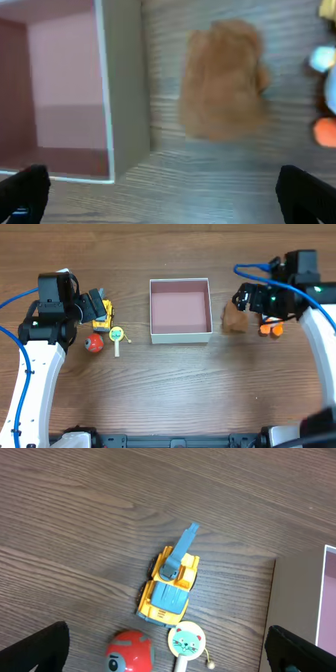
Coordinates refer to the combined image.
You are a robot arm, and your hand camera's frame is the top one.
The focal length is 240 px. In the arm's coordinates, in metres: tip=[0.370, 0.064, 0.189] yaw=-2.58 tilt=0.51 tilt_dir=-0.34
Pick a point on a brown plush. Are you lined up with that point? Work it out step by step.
Brown plush: at (225, 80)
Spot straight below the gripper: (215, 116)
Offset right in the picture ≈ 0.012 m
Offset up in the picture ≈ 0.041 m
Picture right, in the arm's axes = (cos(yaw), sin(yaw)) = (cos(-2.58), sin(-2.58)) = (-0.846, -0.533)
Picture up, in the arm's axes = (-sin(yaw), cos(yaw)) = (0.533, -0.846)
Move = offset right × picture right + offset up × picture up = 0.012 × (-0.846, -0.533) + 0.041 × (0.533, -0.846) = (0.012, -0.041) m
Target = tip + move = (0.370, 0.064) + (0.012, -0.041) = (0.382, 0.023) m
Length of the move = √(0.012² + (-0.041)²) = 0.043 m
Lined up (within 0.02 m)? 0.043 ≥ 0.02, so no
